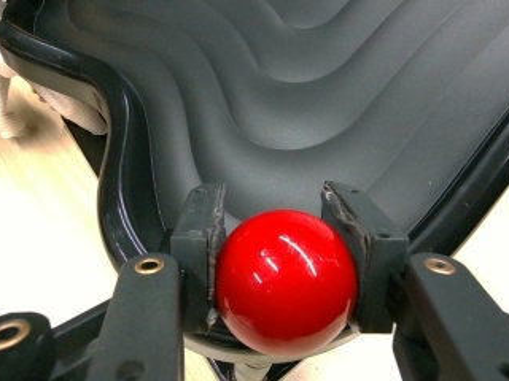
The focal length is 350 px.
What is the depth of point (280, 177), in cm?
15.6
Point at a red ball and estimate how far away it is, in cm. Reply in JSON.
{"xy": [287, 277], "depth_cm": 7.2}
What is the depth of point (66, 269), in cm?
22.0
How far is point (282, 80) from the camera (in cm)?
17.1
